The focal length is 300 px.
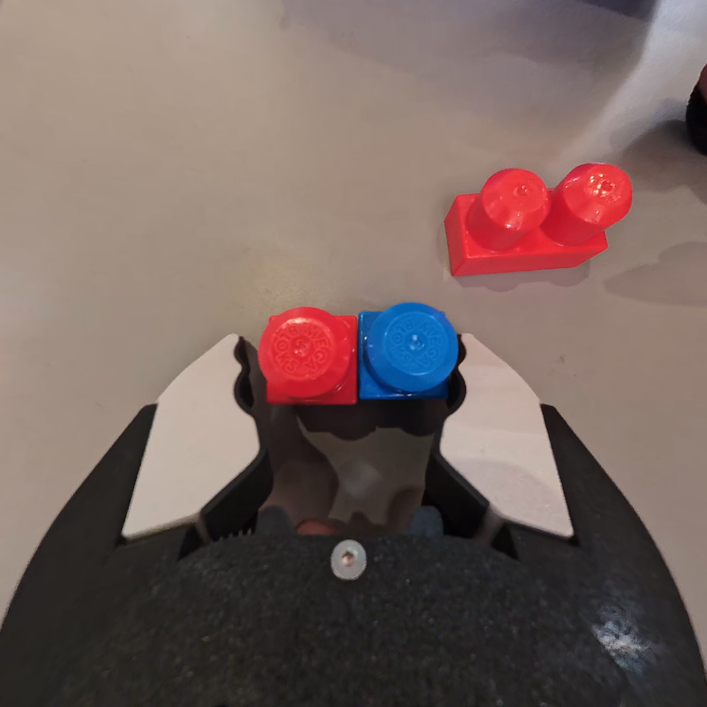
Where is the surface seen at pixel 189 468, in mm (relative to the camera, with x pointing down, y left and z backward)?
(26, 38, -68)

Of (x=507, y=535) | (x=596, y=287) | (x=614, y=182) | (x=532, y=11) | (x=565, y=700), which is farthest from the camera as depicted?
(x=532, y=11)

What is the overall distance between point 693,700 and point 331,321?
3.50 inches

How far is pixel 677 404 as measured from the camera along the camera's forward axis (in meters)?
0.138

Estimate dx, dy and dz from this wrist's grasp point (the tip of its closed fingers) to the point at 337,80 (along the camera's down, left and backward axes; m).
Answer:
(-0.142, 0.008, -0.021)

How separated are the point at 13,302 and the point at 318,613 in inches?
7.84

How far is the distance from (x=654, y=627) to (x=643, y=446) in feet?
0.408

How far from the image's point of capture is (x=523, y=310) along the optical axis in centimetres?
14.5

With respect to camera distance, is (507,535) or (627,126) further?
(627,126)

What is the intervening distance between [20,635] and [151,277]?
139 millimetres

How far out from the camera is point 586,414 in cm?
13.7

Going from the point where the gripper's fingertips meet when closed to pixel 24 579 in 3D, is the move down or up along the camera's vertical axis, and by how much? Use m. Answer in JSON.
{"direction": "down", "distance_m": 0.048}

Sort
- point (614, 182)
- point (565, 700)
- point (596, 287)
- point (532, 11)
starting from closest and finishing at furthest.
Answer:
point (565, 700) < point (614, 182) < point (596, 287) < point (532, 11)

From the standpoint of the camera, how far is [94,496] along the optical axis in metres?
0.062

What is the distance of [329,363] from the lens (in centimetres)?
8.2

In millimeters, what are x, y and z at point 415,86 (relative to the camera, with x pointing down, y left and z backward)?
(-148, -34, -164)

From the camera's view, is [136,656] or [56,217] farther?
[56,217]

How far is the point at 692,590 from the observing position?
0.125m

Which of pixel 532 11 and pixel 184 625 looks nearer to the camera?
pixel 184 625

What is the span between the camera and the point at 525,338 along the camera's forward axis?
0.468ft

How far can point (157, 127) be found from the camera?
0.160m

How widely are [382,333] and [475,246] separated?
2.95 inches

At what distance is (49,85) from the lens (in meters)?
0.163

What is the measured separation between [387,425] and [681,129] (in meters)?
0.225

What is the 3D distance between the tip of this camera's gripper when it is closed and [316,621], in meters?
0.112

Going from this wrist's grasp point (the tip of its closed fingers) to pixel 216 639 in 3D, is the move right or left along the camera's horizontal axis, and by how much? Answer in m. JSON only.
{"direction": "left", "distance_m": 0.018}

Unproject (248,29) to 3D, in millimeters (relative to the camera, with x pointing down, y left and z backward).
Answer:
(-185, 60, -169)
